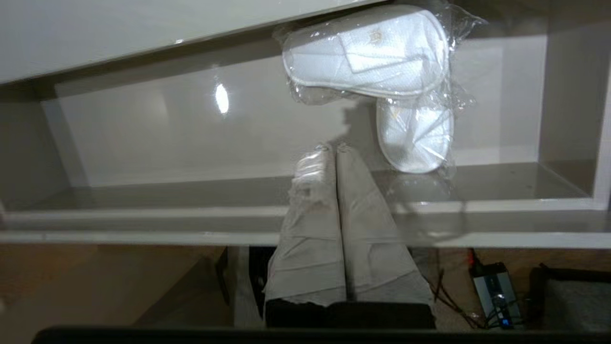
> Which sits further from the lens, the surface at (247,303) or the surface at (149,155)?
That would be the surface at (247,303).
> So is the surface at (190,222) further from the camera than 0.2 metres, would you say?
Yes.
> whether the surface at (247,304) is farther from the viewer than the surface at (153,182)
Yes.
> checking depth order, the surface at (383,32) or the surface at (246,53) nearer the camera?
Going with the surface at (383,32).
